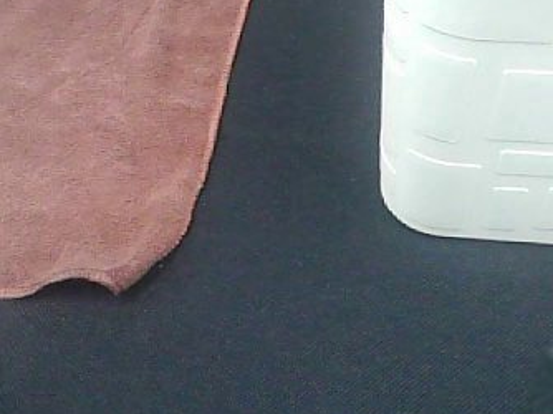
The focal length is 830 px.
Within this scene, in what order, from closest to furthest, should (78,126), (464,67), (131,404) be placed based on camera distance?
(464,67) → (131,404) → (78,126)

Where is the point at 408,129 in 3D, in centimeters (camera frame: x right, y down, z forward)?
(6.1, -3.6, 38.6)

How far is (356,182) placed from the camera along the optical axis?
0.470m

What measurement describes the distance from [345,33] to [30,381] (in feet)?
0.982

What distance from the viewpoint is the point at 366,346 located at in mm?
406

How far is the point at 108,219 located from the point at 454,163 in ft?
0.620

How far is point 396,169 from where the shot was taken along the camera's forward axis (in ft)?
1.371

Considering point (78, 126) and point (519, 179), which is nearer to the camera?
point (519, 179)

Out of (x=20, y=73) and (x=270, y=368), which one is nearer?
(x=270, y=368)

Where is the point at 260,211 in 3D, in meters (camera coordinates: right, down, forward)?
(-0.009, 0.002, 0.458)

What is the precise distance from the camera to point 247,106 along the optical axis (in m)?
0.508

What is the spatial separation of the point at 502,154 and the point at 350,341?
116 mm

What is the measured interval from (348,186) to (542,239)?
0.351 feet

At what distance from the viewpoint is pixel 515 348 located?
406mm

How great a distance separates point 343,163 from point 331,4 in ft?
0.475

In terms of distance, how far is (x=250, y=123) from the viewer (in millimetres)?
499

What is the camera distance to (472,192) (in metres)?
0.409

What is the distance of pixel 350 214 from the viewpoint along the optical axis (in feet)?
1.498

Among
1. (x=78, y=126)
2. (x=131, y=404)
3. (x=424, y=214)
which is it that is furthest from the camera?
(x=78, y=126)

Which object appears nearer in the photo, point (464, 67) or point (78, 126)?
point (464, 67)

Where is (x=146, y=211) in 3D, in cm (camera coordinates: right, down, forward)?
(-7.2, 0.2, 45.7)

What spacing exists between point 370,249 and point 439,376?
0.079 m

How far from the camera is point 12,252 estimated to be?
17.36 inches
